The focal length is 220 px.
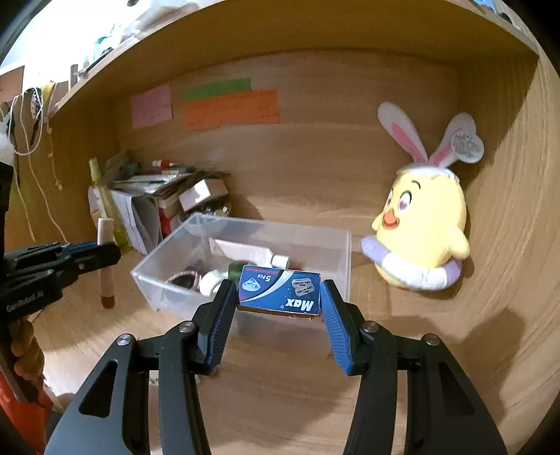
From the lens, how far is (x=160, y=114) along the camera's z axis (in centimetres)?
38.7

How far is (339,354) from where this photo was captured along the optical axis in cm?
7.4

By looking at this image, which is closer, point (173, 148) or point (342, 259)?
point (342, 259)

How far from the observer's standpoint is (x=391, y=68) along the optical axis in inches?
9.09

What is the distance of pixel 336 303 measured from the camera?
9.4cm

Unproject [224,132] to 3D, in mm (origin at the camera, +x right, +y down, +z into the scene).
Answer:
(-99, -193, 377)

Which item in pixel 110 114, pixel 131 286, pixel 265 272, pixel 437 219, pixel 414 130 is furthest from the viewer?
pixel 110 114

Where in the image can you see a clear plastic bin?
(245,252)

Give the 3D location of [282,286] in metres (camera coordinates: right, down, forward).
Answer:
(0.004, 0.031, 0.121)

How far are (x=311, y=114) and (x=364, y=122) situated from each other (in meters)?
0.089

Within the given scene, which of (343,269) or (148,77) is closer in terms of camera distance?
(343,269)

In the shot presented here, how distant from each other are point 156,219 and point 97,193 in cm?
14.5

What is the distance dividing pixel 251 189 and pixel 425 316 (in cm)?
38.1

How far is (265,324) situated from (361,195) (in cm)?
28.3

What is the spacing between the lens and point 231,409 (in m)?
0.161

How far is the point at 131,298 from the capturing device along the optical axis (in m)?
0.289

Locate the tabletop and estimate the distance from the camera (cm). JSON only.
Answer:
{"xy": [382, 309], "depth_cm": 25.7}

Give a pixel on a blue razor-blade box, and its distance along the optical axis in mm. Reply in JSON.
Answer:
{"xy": [280, 291], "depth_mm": 119}

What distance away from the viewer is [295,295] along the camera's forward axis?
0.385ft

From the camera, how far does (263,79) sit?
0.305 metres
